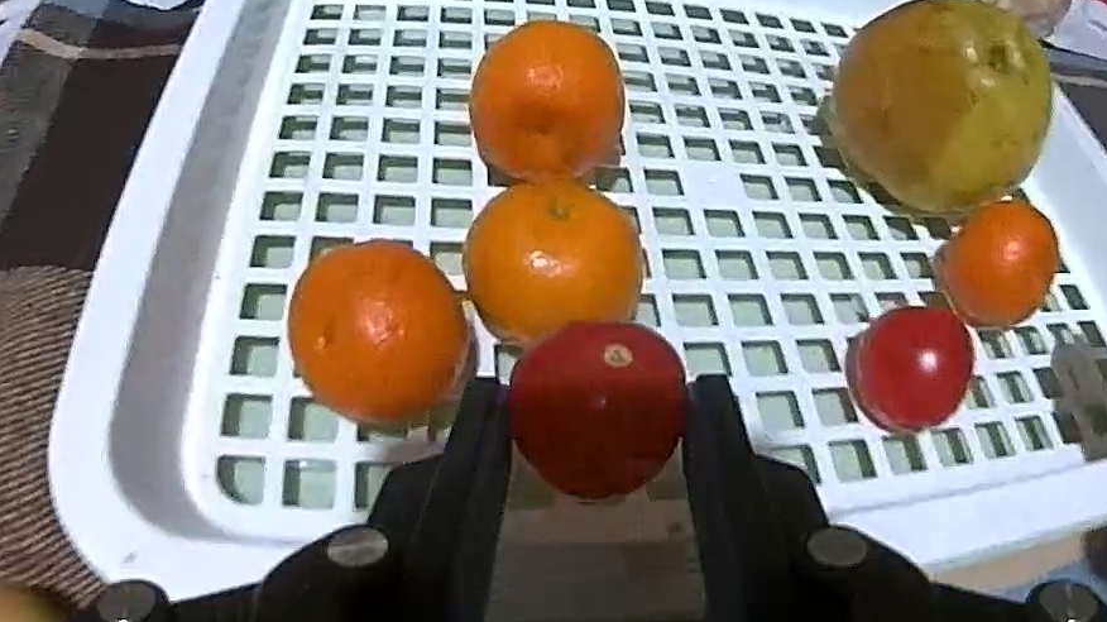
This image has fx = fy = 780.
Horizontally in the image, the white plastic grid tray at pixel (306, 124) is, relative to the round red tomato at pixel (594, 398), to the left.
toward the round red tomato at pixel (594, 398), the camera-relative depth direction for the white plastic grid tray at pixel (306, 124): closer
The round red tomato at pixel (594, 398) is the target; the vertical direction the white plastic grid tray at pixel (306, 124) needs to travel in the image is down.
